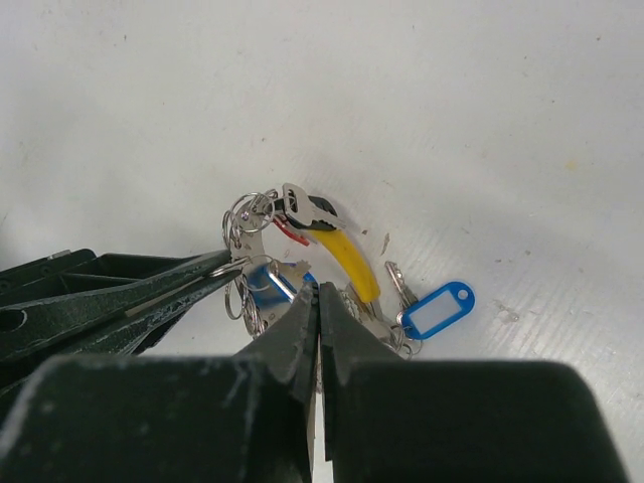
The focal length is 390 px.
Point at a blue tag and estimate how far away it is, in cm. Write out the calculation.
Pixel: (439, 309)
Endpoints: (406, 329), (472, 289)
Apparent size = sqrt((472 - 406)^2 + (329 - 289)^2) = 77 px
Actual size ≈ 4.8 cm
Depth = focal length * actual size / apparent size = 390 * 4.8 / 77 = 24.3 cm
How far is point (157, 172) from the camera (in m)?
0.341
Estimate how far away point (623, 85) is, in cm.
22.2
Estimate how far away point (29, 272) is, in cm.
17.2
